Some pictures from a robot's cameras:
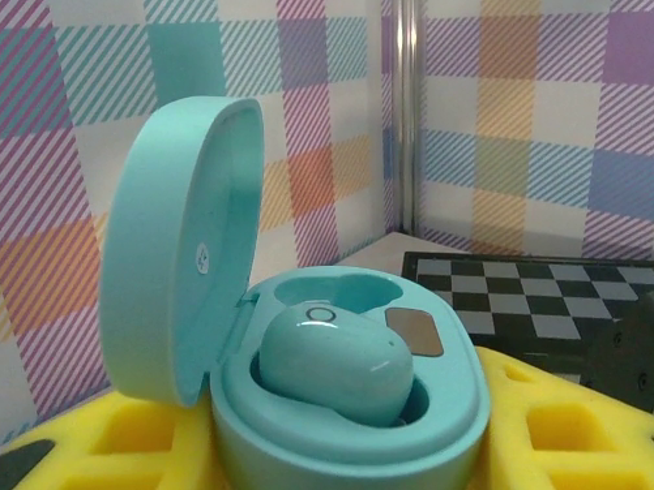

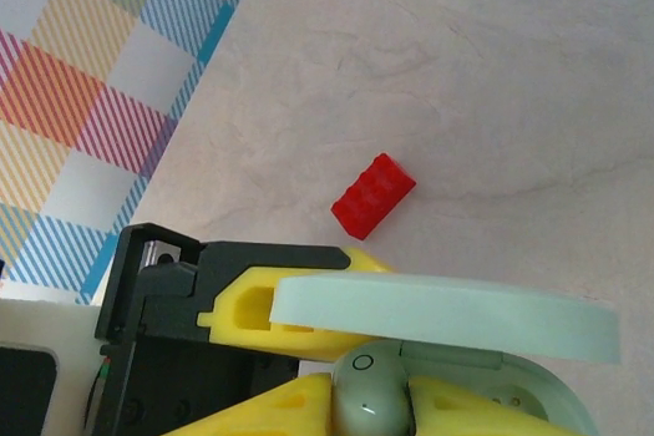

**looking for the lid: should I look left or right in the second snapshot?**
right

